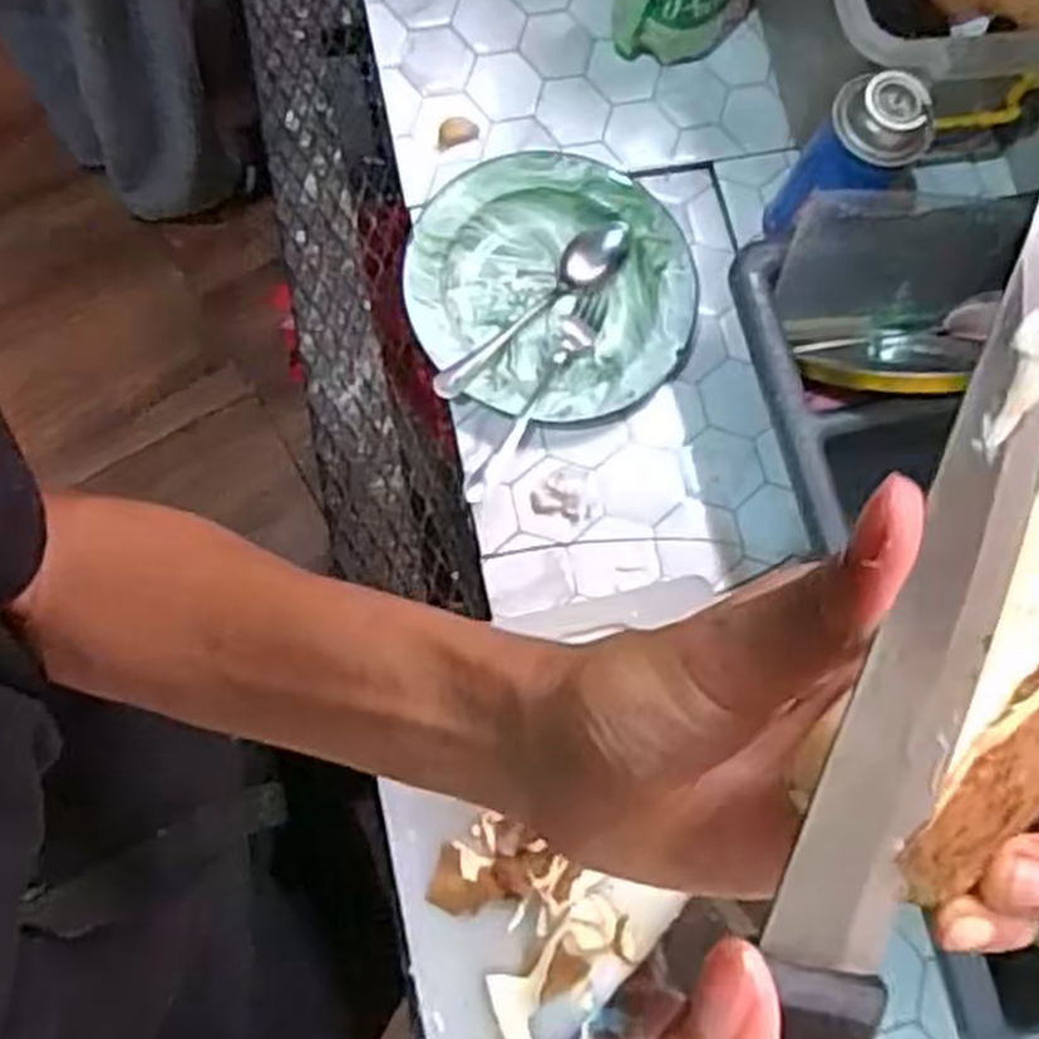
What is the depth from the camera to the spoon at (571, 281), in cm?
74.3
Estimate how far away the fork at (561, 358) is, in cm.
73.4
